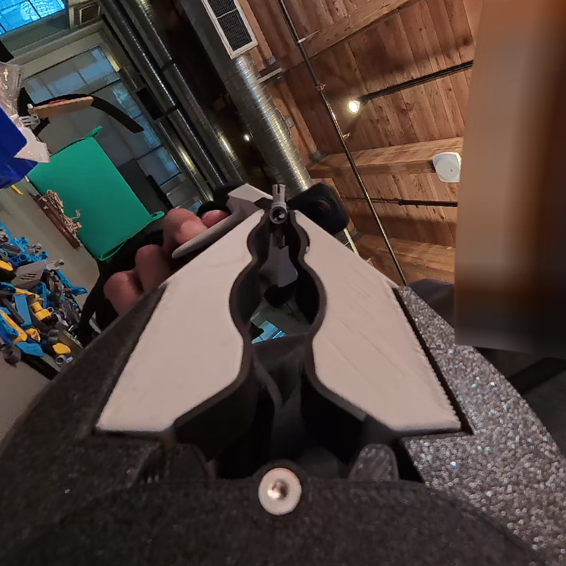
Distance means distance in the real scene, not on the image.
Measured point to point, the point at (101, 277) and the point at (64, 442) are 233 mm apart.
The camera is separated from the point at (356, 129) by 3942 mm.
The camera is separated from the point at (183, 405) by 69 mm.
The point at (278, 436) is at a depth of 381 mm.
